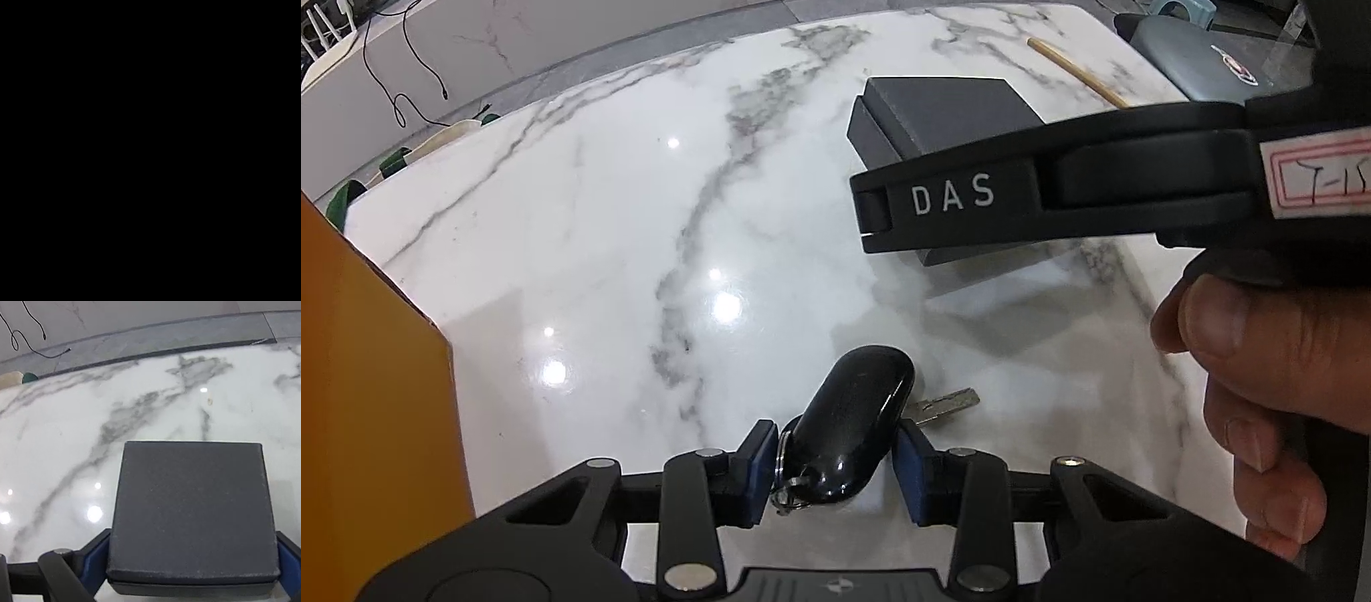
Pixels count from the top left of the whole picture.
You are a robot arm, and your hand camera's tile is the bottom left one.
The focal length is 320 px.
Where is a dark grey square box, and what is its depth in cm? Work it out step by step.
Pixel: (193, 515)
Edges: (113, 517), (274, 522)
Size in pixels = √((274 - 113)² + (522 - 517)²) = 161 px
Physical size ≈ 6.4 cm
Distance from the camera = focal length · physical size / size in pixels = 320 · 6.4 / 161 = 12.7 cm
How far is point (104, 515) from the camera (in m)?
0.206
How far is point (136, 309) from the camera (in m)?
1.096
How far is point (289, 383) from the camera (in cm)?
25.9
